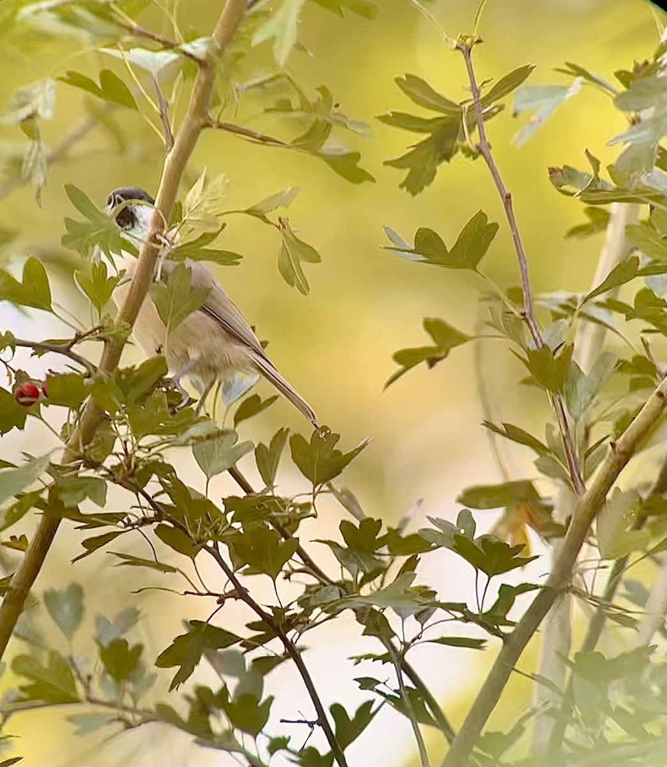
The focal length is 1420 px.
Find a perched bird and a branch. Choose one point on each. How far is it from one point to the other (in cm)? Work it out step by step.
Perched bird: at (200, 329), depth ≈ 62.2 cm
Branch: at (563, 505), depth ≈ 59.5 cm
Gap in the image plane ≈ 17.1 cm
Depth gap = 62.2 − 59.5 = 2.7 cm
Straight-line distance = √(gap in the image plane² + depth gap²) = √(17.1² + 2.7²) = 17.3 cm
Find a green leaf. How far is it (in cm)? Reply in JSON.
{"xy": [460, 248], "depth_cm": 48.9}
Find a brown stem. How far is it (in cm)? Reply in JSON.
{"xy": [521, 257], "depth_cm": 50.1}
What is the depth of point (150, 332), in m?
0.555
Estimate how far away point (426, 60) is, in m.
0.650
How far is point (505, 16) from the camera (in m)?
0.654
